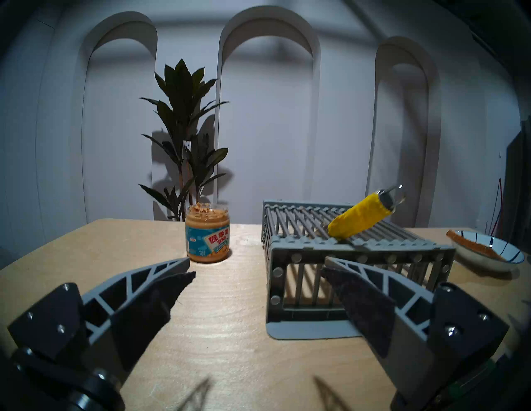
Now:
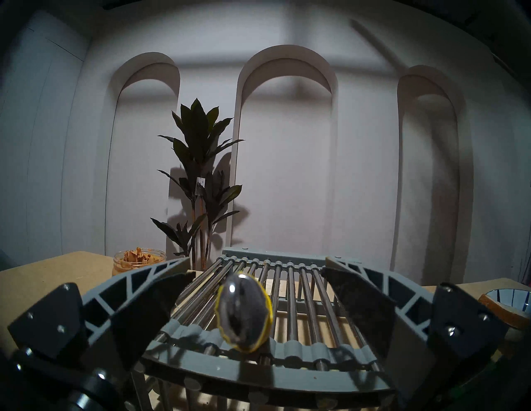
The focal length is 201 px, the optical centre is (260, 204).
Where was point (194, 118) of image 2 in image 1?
[179, 79]
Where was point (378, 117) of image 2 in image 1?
[356, 84]
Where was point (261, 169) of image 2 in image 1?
[243, 131]
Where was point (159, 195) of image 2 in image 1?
[141, 160]
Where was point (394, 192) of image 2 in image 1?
[367, 154]
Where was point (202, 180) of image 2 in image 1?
[188, 143]
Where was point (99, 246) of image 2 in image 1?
[81, 218]
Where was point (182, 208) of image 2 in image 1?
[166, 173]
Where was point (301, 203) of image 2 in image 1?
[282, 165]
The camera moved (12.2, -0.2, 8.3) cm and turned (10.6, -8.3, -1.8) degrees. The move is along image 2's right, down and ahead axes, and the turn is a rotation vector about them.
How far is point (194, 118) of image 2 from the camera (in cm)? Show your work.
Same point in image 1: (179, 79)
Lens distortion: too large to triangulate
Depth by eye ≈ 122.9 cm
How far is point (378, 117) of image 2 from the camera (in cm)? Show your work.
Same point in image 1: (356, 84)
Lens distortion: too large to triangulate
Depth by eye ≈ 145.2 cm
